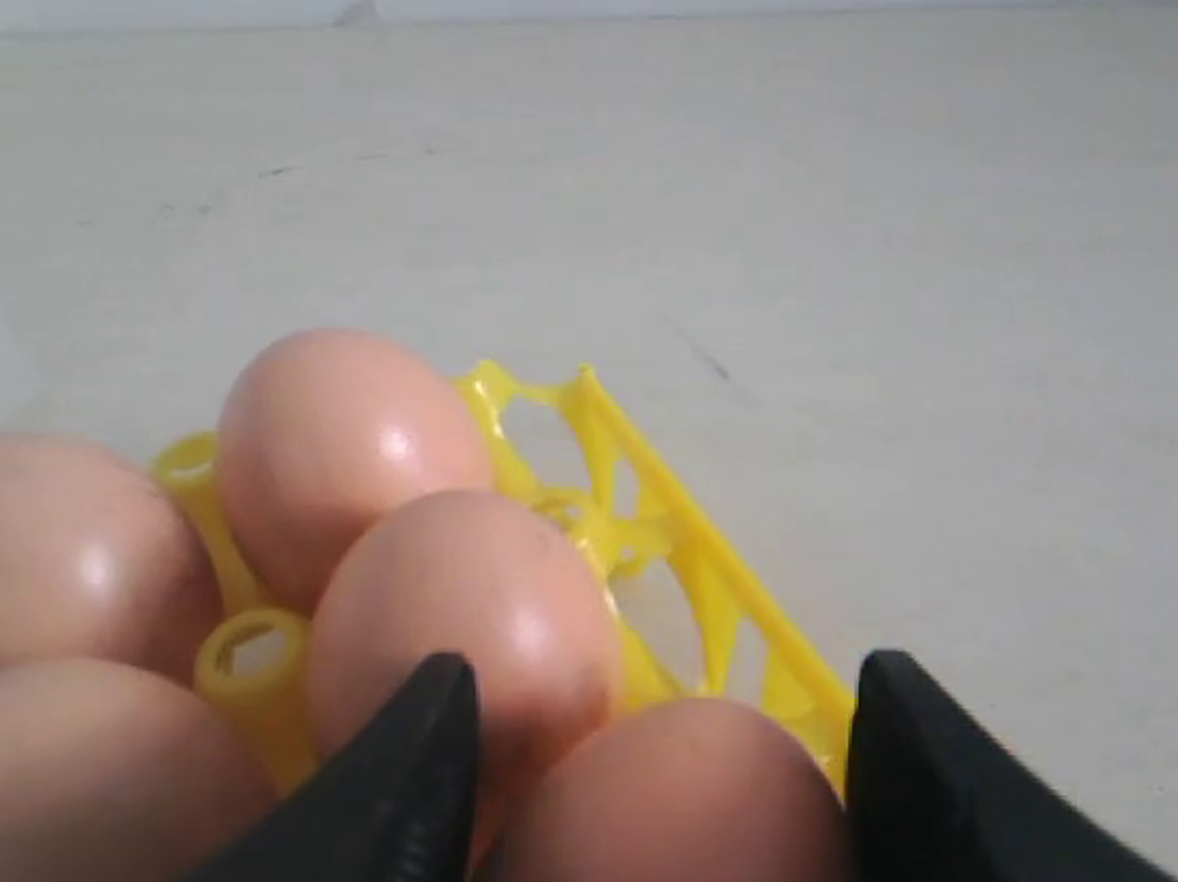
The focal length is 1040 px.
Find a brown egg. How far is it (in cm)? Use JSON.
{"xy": [341, 430], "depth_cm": 15.2}
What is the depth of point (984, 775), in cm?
9.0
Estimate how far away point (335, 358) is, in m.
0.16
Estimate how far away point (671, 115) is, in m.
0.37
